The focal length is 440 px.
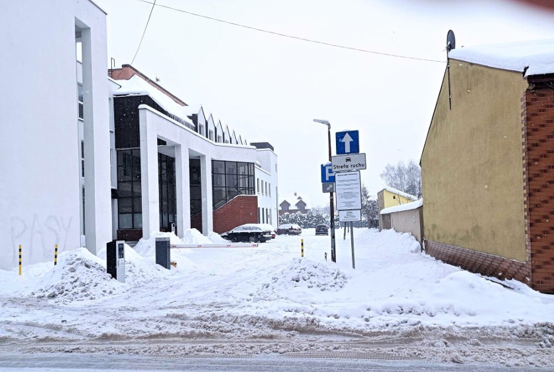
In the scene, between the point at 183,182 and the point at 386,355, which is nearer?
the point at 386,355

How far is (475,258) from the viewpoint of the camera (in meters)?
10.8

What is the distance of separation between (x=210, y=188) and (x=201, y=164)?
2.22m

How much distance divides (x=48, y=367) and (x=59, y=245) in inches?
455

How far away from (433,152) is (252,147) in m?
27.2

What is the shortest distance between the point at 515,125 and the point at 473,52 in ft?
10.5

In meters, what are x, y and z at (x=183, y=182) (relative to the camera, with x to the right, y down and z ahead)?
(-6.49, -0.27, 30.40)

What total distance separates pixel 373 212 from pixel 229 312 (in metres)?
56.6

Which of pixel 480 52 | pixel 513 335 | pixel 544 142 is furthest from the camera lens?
pixel 480 52

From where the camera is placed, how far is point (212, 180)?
3804cm

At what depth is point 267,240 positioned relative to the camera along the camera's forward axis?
3340 centimetres

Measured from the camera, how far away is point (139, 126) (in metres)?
27.1

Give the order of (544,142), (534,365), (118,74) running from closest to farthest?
1. (534,365)
2. (544,142)
3. (118,74)

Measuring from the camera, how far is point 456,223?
12748 mm

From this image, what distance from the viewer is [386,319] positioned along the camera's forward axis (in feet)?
21.5

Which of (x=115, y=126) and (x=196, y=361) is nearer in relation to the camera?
(x=196, y=361)

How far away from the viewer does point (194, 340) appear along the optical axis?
6258 millimetres

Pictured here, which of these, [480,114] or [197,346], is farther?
[480,114]

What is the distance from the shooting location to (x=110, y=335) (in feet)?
21.3

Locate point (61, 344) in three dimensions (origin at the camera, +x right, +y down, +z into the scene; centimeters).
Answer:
(-305, 224, 621)

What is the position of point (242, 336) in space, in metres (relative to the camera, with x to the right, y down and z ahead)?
(-0.49, 2.16, 6.29)

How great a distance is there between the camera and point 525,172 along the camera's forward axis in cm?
789

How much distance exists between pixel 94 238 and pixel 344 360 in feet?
52.8
